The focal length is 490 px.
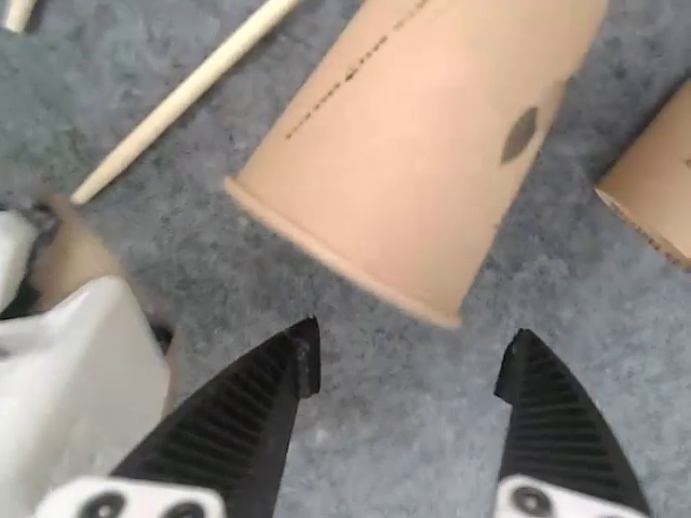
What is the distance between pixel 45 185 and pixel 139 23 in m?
0.059

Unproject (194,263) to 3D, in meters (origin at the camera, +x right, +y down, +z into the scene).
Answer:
(-0.057, 0.002, 0.172)

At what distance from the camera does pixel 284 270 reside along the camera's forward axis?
178mm

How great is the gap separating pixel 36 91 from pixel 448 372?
0.180m

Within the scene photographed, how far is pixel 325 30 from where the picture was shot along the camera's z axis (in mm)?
151

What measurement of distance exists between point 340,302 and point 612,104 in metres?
0.124

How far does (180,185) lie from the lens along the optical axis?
16.2 centimetres

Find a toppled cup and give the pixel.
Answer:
(421, 151)

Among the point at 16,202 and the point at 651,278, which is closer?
the point at 16,202

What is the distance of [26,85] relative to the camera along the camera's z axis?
14.2cm

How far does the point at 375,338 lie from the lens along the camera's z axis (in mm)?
198

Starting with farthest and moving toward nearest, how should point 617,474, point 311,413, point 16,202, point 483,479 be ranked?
point 483,479
point 311,413
point 16,202
point 617,474

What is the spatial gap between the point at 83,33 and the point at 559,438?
6.29 inches

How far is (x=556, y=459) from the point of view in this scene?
0.281 ft

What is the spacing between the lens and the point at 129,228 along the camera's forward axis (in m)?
0.164

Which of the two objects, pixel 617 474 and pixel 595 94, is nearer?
pixel 617 474

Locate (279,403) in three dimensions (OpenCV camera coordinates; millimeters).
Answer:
(-16, 31, 104)

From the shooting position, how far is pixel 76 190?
156 mm

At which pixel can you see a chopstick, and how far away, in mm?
(184, 97), 146 mm
